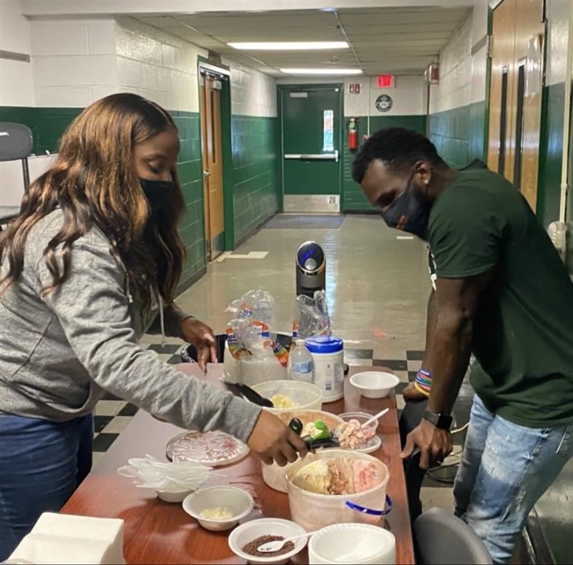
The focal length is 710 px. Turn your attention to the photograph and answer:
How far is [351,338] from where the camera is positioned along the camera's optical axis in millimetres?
5082

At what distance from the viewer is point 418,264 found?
7.73m

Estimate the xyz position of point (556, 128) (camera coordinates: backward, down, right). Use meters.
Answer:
(-2.43, -0.52, 0.92)

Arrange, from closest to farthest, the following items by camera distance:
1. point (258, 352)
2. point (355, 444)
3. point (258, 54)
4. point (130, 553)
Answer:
point (130, 553)
point (355, 444)
point (258, 352)
point (258, 54)

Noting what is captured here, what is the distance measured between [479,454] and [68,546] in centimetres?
120

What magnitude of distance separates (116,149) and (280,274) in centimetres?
577

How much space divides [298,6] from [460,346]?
12.2ft

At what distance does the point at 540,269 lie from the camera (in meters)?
1.66

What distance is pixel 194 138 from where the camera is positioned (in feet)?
22.4

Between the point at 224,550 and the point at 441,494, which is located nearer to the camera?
the point at 224,550

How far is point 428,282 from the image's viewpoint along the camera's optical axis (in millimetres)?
6812

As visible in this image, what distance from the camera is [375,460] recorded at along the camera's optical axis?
1.46 metres

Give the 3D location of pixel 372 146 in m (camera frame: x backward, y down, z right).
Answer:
(-1.83, -0.35, 0.22)

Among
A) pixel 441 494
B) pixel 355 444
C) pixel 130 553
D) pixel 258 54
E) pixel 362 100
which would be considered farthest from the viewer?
pixel 362 100

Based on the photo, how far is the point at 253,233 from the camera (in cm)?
994

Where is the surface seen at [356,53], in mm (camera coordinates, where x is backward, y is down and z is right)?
(-8375, -2683, 816)

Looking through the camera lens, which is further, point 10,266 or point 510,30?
point 510,30

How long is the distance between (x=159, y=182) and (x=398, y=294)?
498cm

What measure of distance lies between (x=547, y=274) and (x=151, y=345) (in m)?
3.65

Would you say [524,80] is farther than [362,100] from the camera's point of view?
No

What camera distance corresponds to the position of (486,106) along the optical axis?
417cm

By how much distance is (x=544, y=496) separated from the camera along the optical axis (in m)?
2.55

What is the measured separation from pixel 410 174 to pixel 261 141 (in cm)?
928
